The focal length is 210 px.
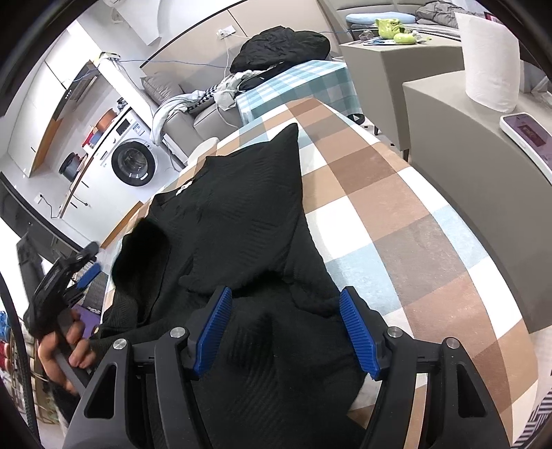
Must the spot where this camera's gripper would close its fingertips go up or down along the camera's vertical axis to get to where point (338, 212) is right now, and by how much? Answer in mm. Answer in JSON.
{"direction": "up", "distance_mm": 64}

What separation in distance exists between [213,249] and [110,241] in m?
3.097

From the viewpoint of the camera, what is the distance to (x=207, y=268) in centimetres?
25.0

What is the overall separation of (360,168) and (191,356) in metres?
0.257

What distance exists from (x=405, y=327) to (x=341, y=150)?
0.241 metres

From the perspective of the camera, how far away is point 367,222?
20.0cm

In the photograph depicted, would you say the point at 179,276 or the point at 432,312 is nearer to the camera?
the point at 432,312

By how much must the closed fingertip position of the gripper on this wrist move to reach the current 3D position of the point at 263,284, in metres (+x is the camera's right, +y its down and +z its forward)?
(-0.021, 0.009, 0.072)

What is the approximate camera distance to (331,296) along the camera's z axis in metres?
0.165

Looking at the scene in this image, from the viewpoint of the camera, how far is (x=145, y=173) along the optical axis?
176.6cm

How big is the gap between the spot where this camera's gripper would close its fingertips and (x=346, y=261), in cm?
8.4

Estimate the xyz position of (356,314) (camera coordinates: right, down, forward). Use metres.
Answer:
(0.034, 0.036, 0.090)

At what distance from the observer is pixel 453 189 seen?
9.38 inches

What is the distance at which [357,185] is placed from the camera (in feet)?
0.755

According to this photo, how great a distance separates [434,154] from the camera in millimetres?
251

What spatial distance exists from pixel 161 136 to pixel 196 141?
1.117ft

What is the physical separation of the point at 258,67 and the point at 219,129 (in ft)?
2.005

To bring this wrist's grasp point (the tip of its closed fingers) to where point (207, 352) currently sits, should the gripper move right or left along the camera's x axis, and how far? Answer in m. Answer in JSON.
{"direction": "left", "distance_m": 0.033}

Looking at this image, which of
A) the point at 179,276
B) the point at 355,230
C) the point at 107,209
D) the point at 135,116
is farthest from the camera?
the point at 107,209

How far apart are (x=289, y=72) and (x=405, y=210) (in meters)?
1.421

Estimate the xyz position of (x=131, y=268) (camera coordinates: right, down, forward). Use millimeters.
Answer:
(-247, 49, 273)

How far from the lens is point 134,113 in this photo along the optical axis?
135.2cm

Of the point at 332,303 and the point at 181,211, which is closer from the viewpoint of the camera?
the point at 332,303

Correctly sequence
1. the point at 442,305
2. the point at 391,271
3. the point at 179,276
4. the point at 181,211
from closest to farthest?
1. the point at 442,305
2. the point at 391,271
3. the point at 179,276
4. the point at 181,211

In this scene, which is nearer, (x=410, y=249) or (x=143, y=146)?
(x=410, y=249)

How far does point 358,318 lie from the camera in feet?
0.286

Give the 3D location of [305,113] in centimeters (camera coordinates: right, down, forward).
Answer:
(4.6, -26.2, 38.8)
